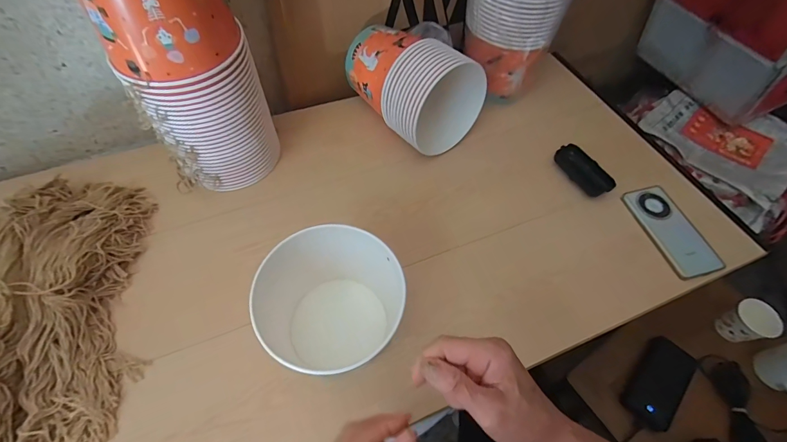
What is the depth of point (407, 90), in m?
0.564
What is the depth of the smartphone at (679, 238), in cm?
59.7
